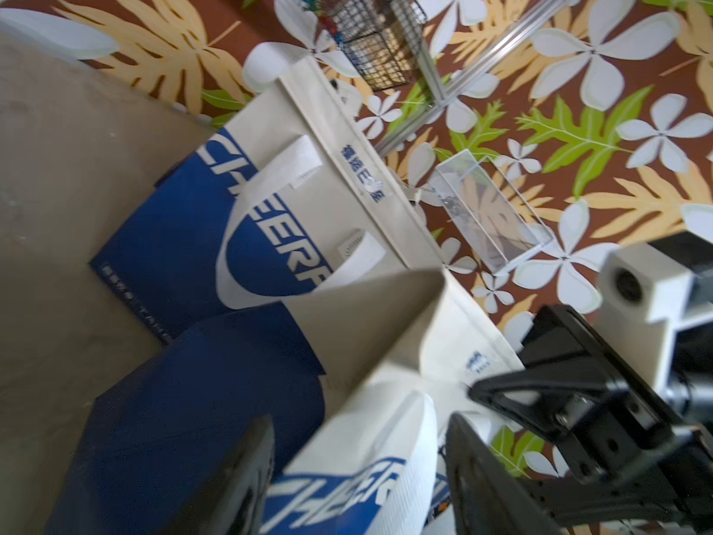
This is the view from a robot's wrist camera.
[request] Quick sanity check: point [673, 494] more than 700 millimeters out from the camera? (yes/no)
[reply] No
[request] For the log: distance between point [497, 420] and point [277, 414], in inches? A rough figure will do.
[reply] 6 inches
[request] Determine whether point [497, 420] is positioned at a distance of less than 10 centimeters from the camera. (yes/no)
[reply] No
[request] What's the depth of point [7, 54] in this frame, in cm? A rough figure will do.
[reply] 33 centimeters
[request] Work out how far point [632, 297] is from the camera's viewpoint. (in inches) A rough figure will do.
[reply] 7 inches
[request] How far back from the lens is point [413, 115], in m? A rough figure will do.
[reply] 0.85 meters
